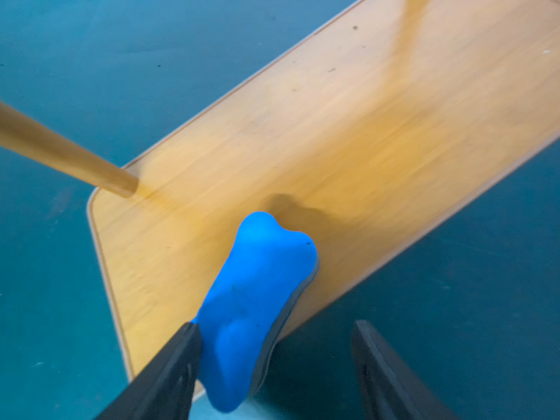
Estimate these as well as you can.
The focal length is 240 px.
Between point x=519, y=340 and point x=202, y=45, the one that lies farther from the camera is point x=202, y=45.
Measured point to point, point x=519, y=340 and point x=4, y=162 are 36.7 centimetres apart.
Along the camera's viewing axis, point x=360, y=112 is 14.6 centimetres out.
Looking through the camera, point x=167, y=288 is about 13.3 centimetres away.
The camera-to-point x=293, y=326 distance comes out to 11.9 centimetres.
